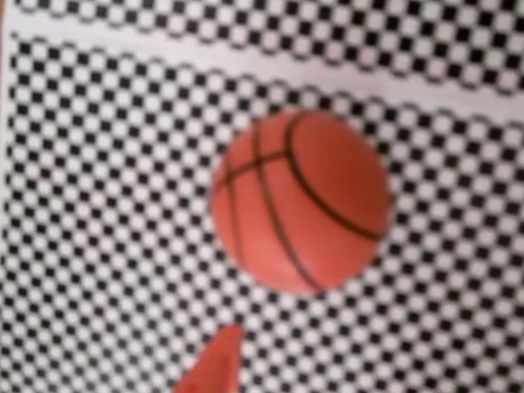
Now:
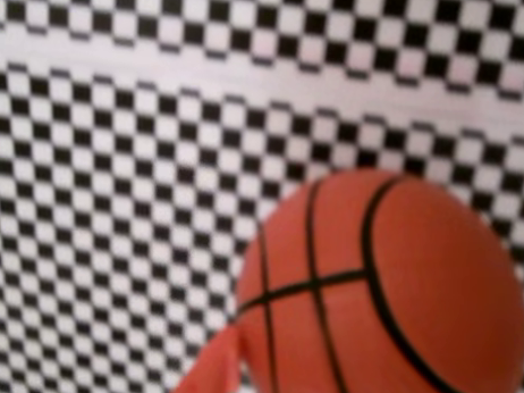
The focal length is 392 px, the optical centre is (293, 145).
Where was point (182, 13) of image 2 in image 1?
[185, 12]
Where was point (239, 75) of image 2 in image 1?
[221, 55]
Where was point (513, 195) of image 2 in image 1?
[403, 145]
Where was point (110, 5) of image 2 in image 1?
[138, 5]
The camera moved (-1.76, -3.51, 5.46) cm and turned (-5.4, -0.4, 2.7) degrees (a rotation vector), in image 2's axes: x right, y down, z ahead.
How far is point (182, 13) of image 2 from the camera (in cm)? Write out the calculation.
In image 1: (185, 12)
Lens distortion: small
Without the rotation = (185, 12) rotated by (5.4, 0.4, -2.7) degrees = (177, -25)
Disparity in y = -25 - 13 = -38 px
Pixels from centre = -25 - 145 = -170 px
Depth = (focal length * move down - pixels from centre * move ahead) / disparity = (392 * (-3.51) - (-170) * 5.46) / (-38) = (-1375.92 - (-928.2)) / (-38) = -447.72 / (-38) = 11.8 cm
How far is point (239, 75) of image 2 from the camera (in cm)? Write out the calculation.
In image 1: (221, 55)
Lens distortion: small
Without the rotation = (221, 55) rotated by (5.4, 0.4, -2.7) degrees = (217, 19)
Disparity in y = 19 - 75 = -56 px
Pixels from centre = 19 - 145 = -126 px
Depth = (focal length * move down - pixels from centre * move ahead) / disparity = (392 * (-3.51) - (-126) * 5.46) / (-56) = (-1375.92 - (-687.96)) / (-56) = -687.96 / (-56) = 12.3 cm
